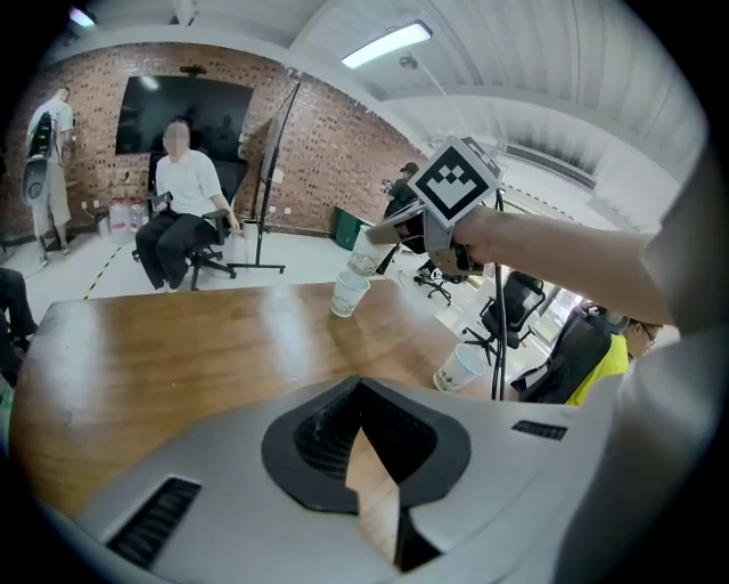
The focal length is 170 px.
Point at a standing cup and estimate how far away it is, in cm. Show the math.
Location: (345, 294)
Edge pixels: (334, 289), (360, 300)
Size in the image = sqrt((360 - 334)^2 + (300 - 289)^2) = 28 px
True size: about 6.1 cm
Depth = focal length * true size / size in the image = 170 * 6.1 / 28 = 37.0 cm
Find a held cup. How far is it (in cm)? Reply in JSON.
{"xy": [365, 256], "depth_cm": 29.4}
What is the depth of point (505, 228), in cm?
13.9
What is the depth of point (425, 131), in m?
2.735
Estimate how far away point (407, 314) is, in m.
0.504
